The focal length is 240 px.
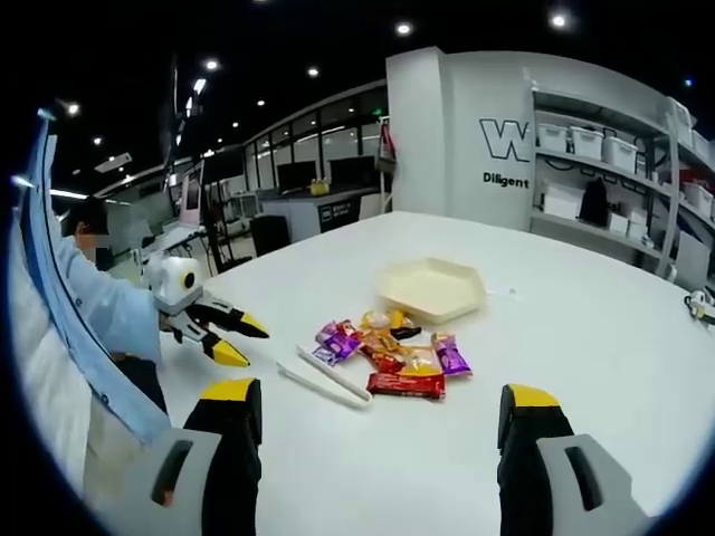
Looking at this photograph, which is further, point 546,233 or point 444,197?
point 444,197

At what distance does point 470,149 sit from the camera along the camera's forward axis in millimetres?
2168

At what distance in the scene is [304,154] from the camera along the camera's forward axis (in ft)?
13.88

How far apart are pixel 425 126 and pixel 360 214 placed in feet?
4.12

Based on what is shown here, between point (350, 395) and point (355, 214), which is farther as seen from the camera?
point (355, 214)

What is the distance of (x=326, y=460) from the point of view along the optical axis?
0.18m

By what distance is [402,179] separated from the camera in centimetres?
256.2

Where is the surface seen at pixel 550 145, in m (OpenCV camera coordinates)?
(1.473, -1.101, 1.288)

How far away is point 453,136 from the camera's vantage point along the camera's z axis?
2188 millimetres

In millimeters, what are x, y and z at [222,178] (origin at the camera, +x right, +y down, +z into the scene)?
(-1681, -1144, 2106)

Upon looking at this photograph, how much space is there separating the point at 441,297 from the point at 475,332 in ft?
0.34

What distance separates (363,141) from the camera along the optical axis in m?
3.38

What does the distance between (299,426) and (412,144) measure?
2730mm

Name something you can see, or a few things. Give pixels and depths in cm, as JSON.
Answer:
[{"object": "packets", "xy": [393, 355], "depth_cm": 30.3}]

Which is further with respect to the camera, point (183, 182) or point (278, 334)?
point (183, 182)

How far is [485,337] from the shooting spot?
0.33 m

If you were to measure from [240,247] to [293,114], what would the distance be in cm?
291.0

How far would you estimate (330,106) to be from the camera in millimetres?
3417
